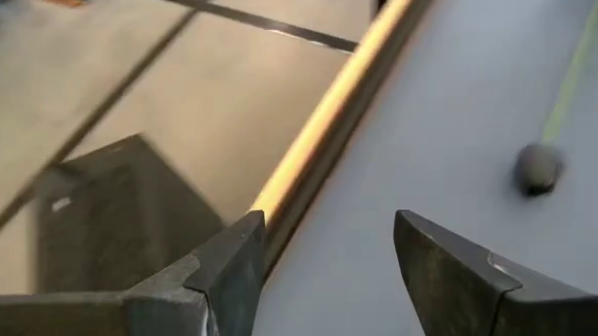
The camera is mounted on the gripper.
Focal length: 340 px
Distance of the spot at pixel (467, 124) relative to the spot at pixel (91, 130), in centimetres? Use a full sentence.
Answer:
distance from the spot at pixel (91, 130) to the spot at pixel (467, 124) is roughly 157.6 centimetres
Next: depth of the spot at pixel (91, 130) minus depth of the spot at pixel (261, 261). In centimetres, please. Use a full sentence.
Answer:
Relative to the spot at pixel (261, 261), the spot at pixel (91, 130) is further back by 135.9 centimetres.
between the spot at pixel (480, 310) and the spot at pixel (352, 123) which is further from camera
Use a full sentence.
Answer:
Of the spot at pixel (480, 310) and the spot at pixel (352, 123), the more distant from the viewpoint is the spot at pixel (352, 123).
